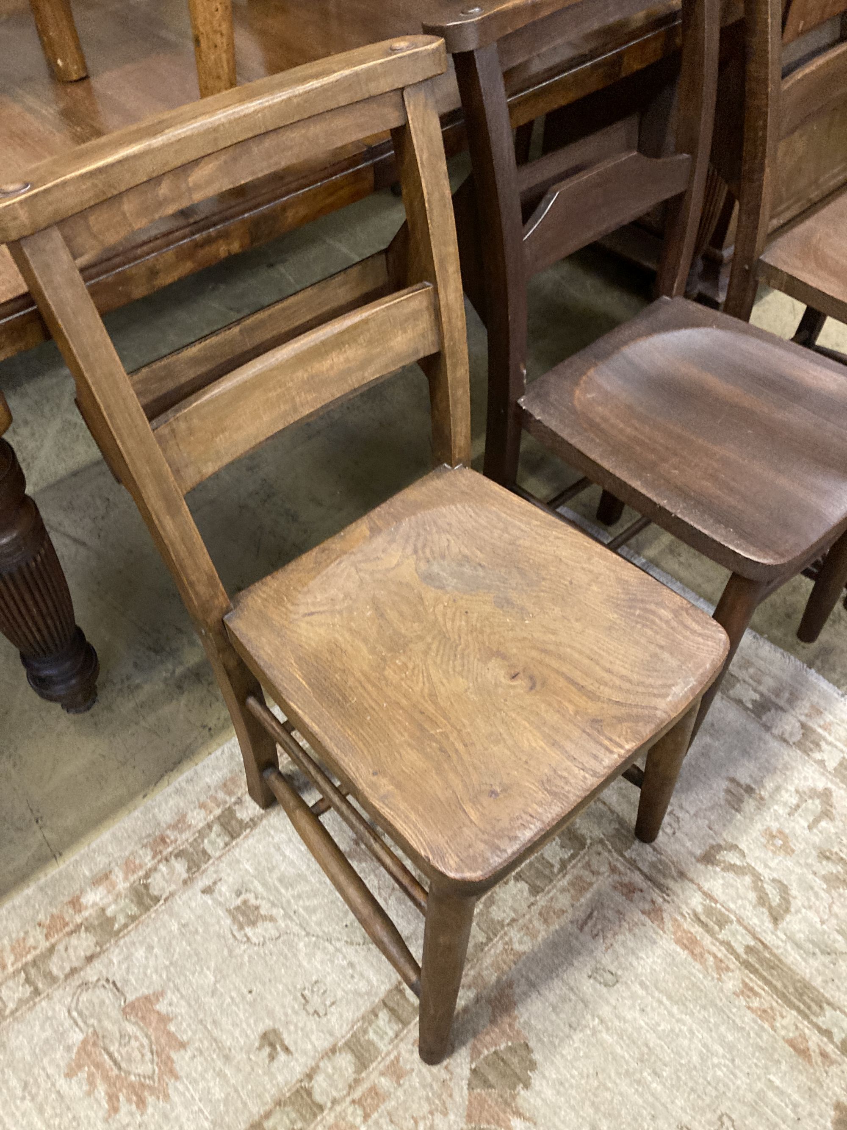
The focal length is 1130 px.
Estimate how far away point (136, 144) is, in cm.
88.4
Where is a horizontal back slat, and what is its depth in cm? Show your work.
Pixel: (227, 172)
Endpoints: (65, 240), (400, 101)
Span in the image = sqrt((400 - 65)^2 + (240 - 101)^2) = 363 px
Physical span: about 30.3 cm
Distance from the camera = focal length * physical span / span in the image = 1130 * 30.3 / 363 = 94.3 cm
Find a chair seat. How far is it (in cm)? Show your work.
Pixel: (473, 667)
Endpoints: (229, 633), (693, 697)
Span in the image = sqrt((693 - 229)^2 + (697 - 633)^2) = 468 px
Physical span: about 45.5 cm
Distance from the camera = focal length * physical span / span in the image = 1130 * 45.5 / 468 = 109.9 cm
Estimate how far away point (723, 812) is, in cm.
144.3
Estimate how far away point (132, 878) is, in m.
1.39
